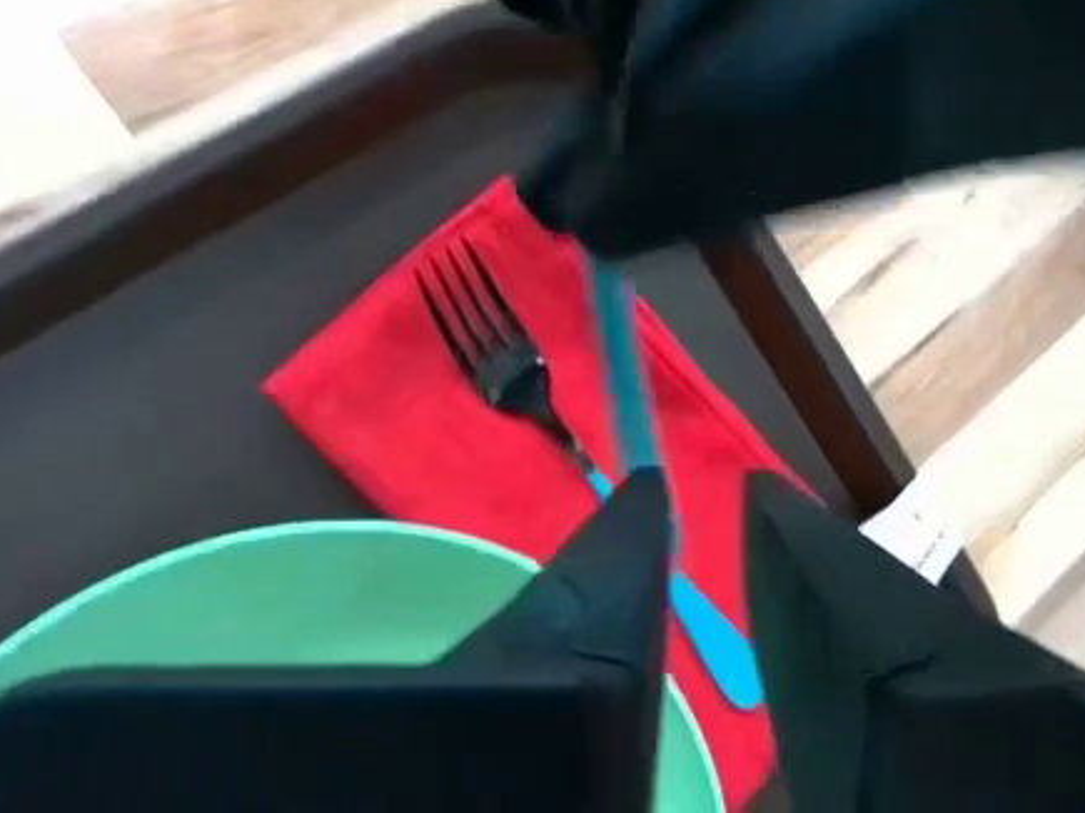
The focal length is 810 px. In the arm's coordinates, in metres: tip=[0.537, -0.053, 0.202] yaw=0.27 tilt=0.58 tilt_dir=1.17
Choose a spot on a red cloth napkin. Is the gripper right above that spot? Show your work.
Red cloth napkin: at (462, 467)
Where the gripper would land: (716, 512)
Offset right in the picture ≈ -0.004 m
Offset up in the picture ≈ 0.003 m
Picture right, in the arm's axes = (cos(yaw), sin(yaw)) = (cos(0.27), sin(0.27)) = (0.964, 0.267)
Picture up, in the arm's axes = (-sin(yaw), cos(yaw)) = (-0.267, 0.964)
Move = offset right * picture right + offset up * picture up = -0.004 * (0.964, 0.267) + 0.003 * (-0.267, 0.964) = (-0.005, 0.002) m
Target = tip + move = (0.537, -0.053) + (-0.005, 0.002) = (0.532, -0.051) m
Distance to move = sqrt((-0.005)^2 + 0.002^2) = 0.005 m
Lined up (within 0.02 m)? 0.005 < 0.02, so yes
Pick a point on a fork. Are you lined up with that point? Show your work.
Fork: at (490, 342)
Where the gripper would land: (716, 512)
Offset right in the picture ≈ 0.003 m
Offset up in the picture ≈ 0.046 m
Picture right, in the arm's axes = (cos(yaw), sin(yaw)) = (cos(0.27), sin(0.27)) = (0.964, 0.267)
Picture up, in the arm's axes = (-sin(yaw), cos(yaw)) = (-0.267, 0.964)
Move = offset right * picture right + offset up * picture up = 0.003 * (0.964, 0.267) + 0.046 * (-0.267, 0.964) = (-0.009, 0.045) m
Target = tip + move = (0.537, -0.053) + (-0.009, 0.045) = (0.528, -0.008) m
Distance to move = sqrt((-0.009)^2 + 0.045^2) = 0.046 m
Lined up (within 0.02 m)? 0.046 >= 0.02, so no
